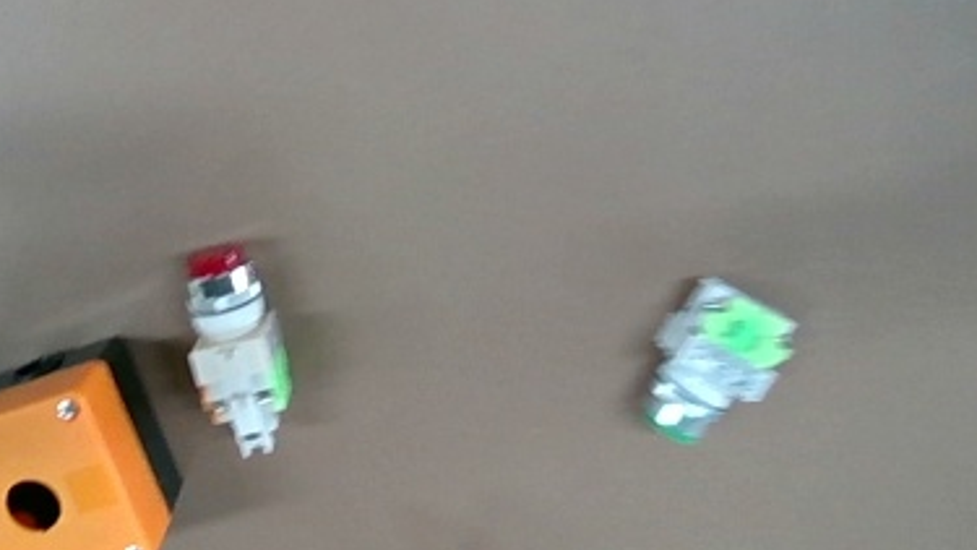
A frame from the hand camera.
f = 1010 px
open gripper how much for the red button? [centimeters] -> 3.9 cm
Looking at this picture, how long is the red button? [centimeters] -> 8.5 cm
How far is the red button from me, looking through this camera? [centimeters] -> 40.0 cm
